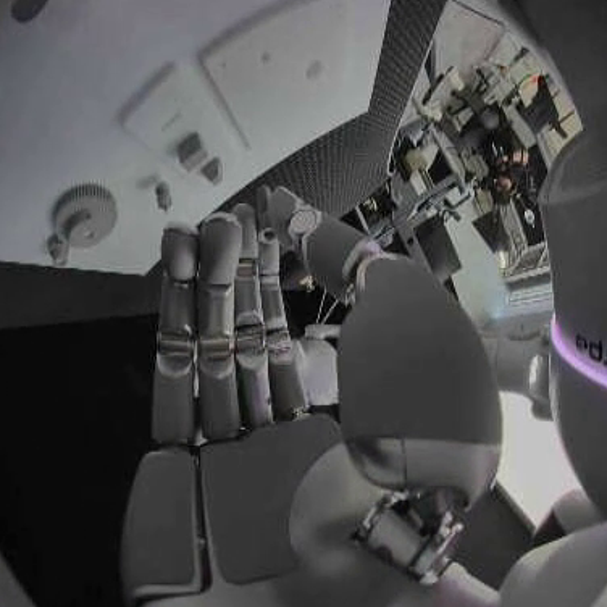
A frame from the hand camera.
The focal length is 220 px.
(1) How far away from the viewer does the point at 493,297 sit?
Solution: Close to 2.408 meters.
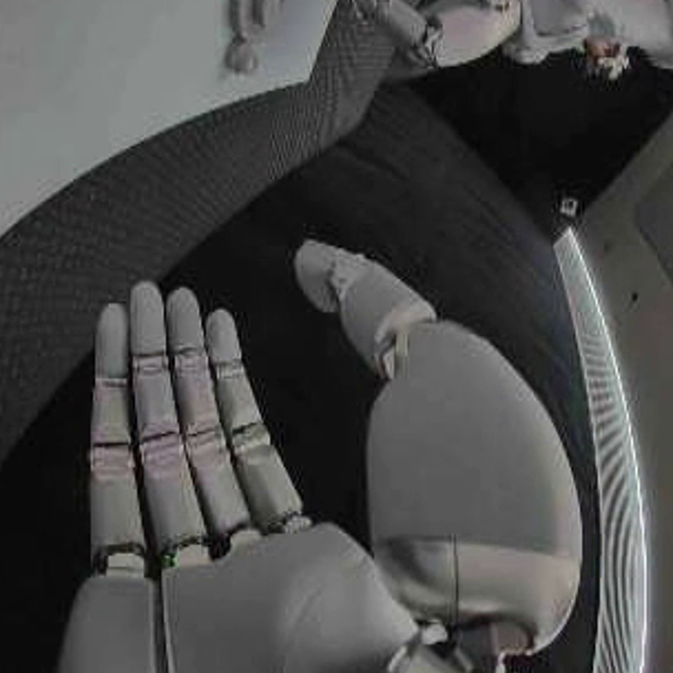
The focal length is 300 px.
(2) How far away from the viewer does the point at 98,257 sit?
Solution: Close to 0.175 meters.
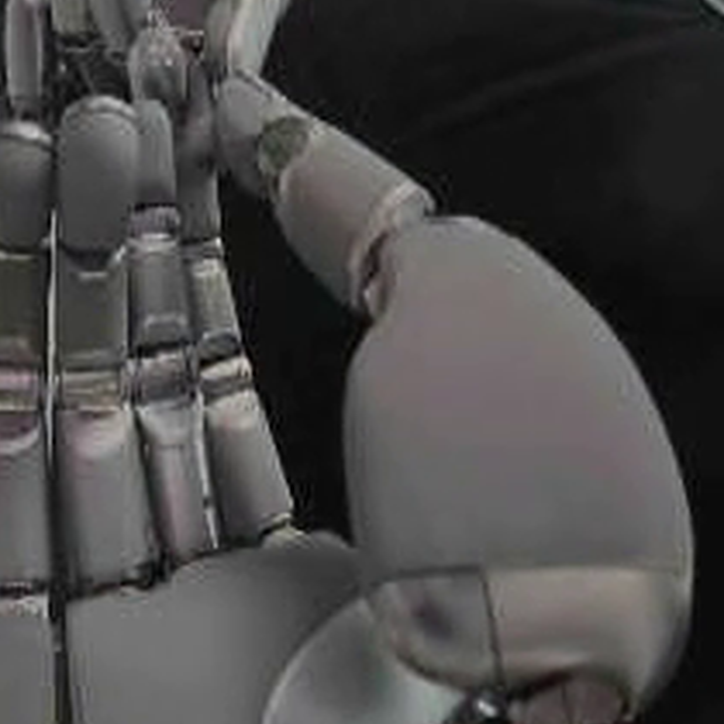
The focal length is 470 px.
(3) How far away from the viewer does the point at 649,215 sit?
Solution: Close to 0.858 meters.
